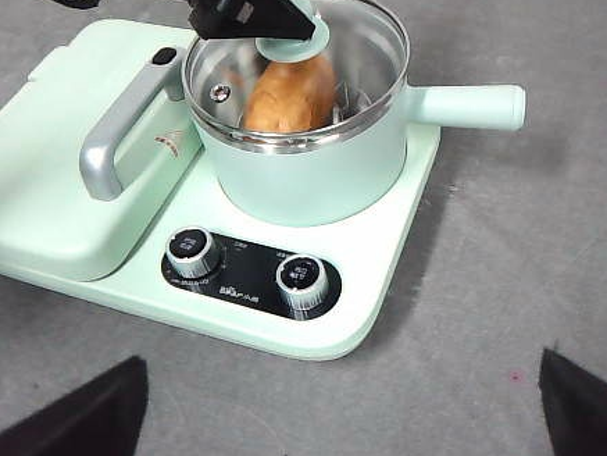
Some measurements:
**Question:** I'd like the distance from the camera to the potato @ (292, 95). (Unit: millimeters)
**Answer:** 429 mm

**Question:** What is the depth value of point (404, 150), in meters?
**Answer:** 0.479 m

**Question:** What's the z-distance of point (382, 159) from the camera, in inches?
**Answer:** 17.4 in

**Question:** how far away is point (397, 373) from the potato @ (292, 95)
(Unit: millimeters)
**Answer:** 207 mm

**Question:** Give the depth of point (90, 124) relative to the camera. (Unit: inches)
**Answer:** 20.1 in

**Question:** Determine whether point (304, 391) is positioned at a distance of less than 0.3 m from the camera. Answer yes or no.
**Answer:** No

